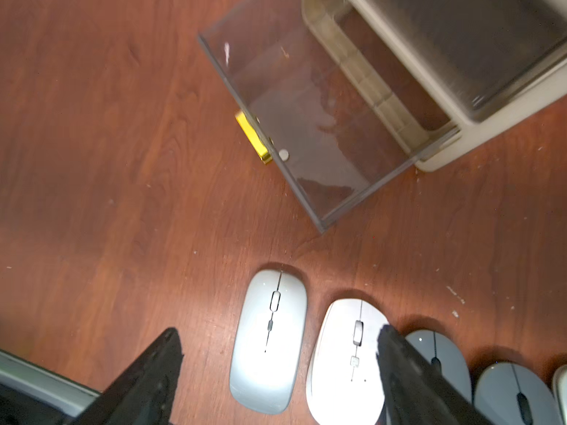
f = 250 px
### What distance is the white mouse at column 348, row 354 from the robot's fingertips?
about 5.4 inches

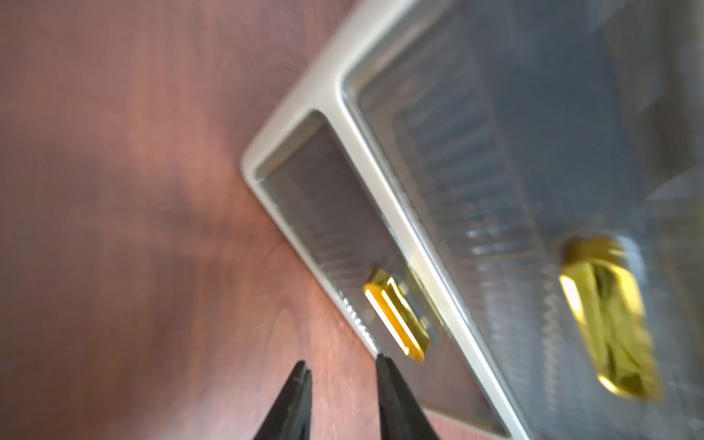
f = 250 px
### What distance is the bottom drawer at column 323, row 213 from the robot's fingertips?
about 2.5 inches

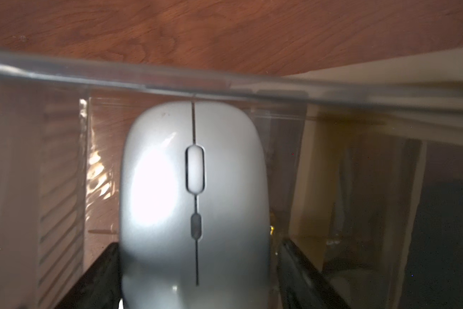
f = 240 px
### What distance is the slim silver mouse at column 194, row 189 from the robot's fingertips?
about 1.2 inches

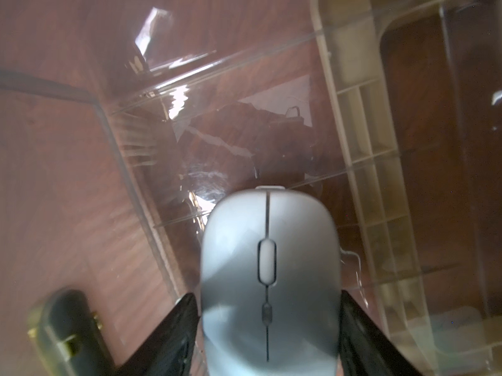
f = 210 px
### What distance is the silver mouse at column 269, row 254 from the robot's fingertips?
about 1.4 inches

